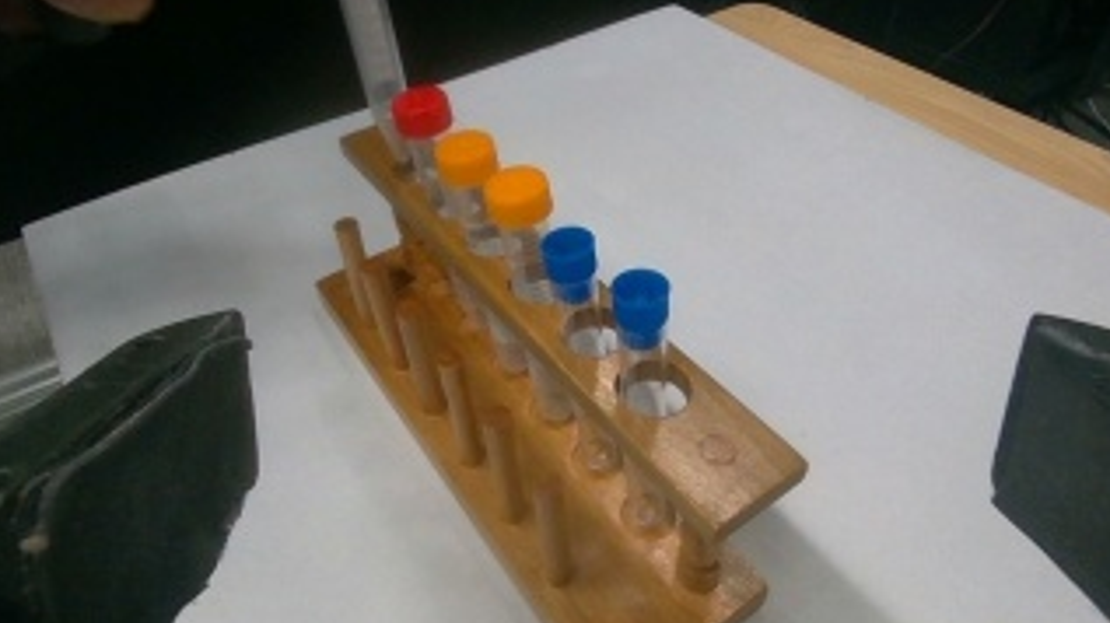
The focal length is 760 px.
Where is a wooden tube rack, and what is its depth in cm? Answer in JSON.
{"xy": [642, 593], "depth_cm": 25.5}
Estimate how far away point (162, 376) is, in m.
0.073
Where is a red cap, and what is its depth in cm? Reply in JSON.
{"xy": [418, 106], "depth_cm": 26.6}
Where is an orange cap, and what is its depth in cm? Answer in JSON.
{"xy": [516, 190], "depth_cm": 23.7}
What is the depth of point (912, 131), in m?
0.481
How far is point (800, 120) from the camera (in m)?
0.496
